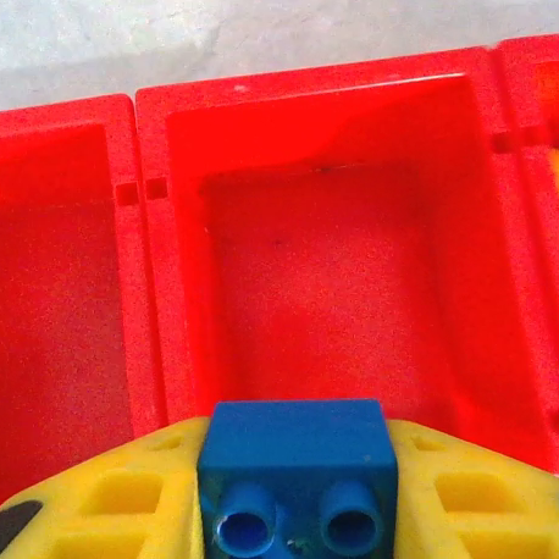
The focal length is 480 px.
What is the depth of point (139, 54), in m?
0.24
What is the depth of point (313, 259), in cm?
22.5
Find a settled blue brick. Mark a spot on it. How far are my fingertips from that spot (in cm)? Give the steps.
Where the fingertips would meet: pixel (298, 449), depth: about 9.3 cm
Settled blue brick: pixel (297, 476), depth: about 6.5 cm
Ahead = object depth - fingertip depth = 6.5 - 9.3 = -2.8 cm
Right of the fingertips: about 0.0 cm
Down from the fingertips: about -0.7 cm
Total distance = sqrt(ahead^2 + right^2 + down^2) = sqrt((-2.8)^2 + 0.0^2 + (-0.7)^2) = 2.9 cm
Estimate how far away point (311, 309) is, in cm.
22.2
